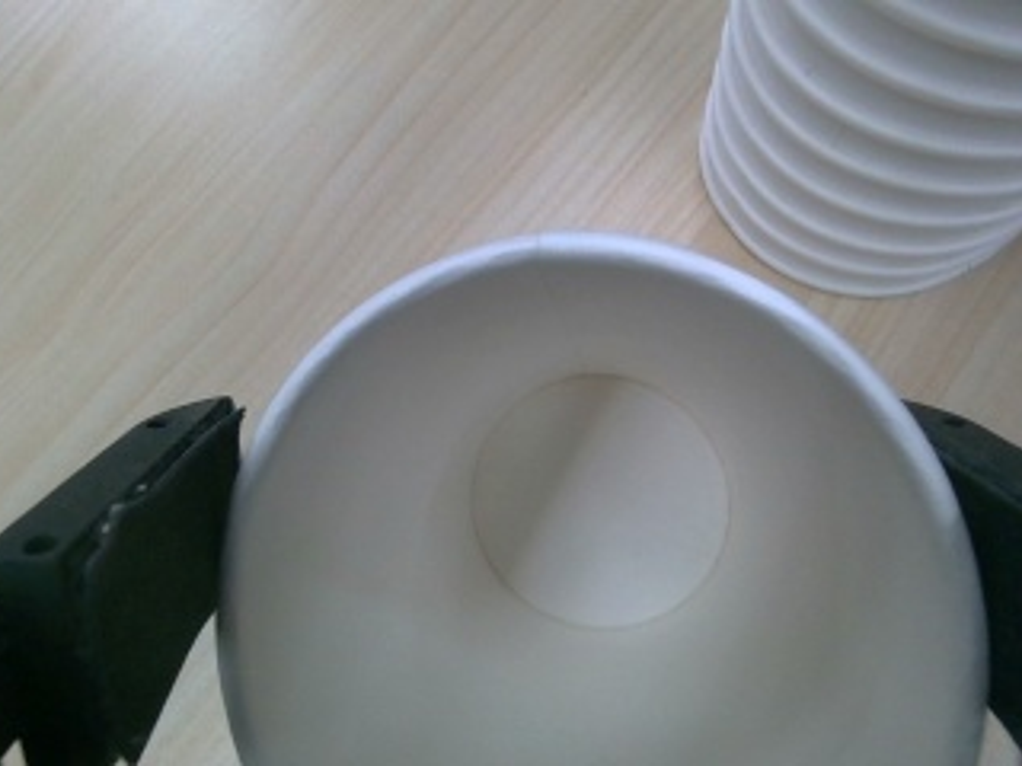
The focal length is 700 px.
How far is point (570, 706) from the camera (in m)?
0.106
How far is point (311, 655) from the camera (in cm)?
8.9
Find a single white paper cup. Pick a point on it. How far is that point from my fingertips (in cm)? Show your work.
Where the fingertips would meet: at (535, 429), depth ≈ 11.4 cm
Single white paper cup: at (598, 528), depth ≈ 12.4 cm
Forward = object depth - fingertip depth = 12.4 - 11.4 = 1.0 cm
Right of the fingertips ≈ 1.2 cm
Down from the fingertips ≈ 1.8 cm
Distance = √(forward² + right² + down²) = √(1.0² + 1.2² + 1.8²) = 2.4 cm
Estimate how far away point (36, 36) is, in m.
0.251
